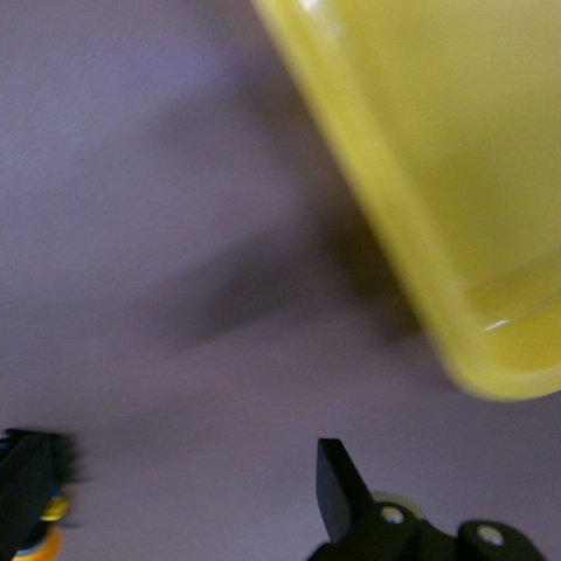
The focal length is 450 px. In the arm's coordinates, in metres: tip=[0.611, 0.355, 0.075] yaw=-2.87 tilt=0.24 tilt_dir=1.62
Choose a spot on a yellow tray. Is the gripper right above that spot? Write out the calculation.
Yellow tray: at (450, 105)
Spot straight below the gripper: (203, 345)
Error right in the image ≈ 0.106 m
Error up in the image ≈ 0.117 m
Image right, in the arm's axes = (cos(yaw), sin(yaw)) = (cos(-2.87), sin(-2.87)) = (-0.963, -0.268)
Image up, in the arm's axes = (-sin(yaw), cos(yaw)) = (0.268, -0.963)
Move = error right × image right + error up × image up = 0.106 × (-0.963, -0.268) + 0.117 × (0.268, -0.963) = (-0.071, -0.141) m
New position = tip + move = (0.611, 0.355) + (-0.071, -0.141) = (0.540, 0.214) m
Length of the move = √((-0.071)² + (-0.141)²) = 0.158 m
Lined up (within 0.02 m)? 0.158 ≥ 0.02, so no
